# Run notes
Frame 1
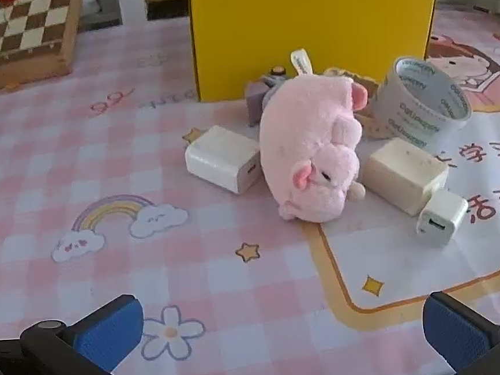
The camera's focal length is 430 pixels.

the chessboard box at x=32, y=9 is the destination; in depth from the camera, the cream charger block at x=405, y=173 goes farther
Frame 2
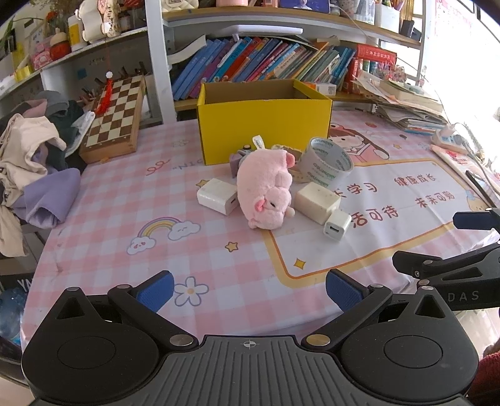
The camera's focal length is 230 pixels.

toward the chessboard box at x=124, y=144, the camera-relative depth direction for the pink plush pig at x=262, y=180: farther
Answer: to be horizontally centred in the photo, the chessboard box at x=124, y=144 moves right.
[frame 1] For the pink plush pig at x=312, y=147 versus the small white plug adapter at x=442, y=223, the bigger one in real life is the pink plush pig.
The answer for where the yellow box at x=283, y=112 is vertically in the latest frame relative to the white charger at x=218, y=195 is up.
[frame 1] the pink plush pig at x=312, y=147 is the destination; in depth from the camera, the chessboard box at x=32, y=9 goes closer
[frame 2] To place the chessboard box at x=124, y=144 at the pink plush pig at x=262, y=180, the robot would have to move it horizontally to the right in the image.
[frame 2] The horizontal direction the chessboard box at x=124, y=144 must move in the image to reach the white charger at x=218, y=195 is right.
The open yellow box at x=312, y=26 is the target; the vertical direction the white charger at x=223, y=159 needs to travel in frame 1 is up.
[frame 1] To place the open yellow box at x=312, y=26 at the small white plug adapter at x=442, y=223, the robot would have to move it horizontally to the right in the image.
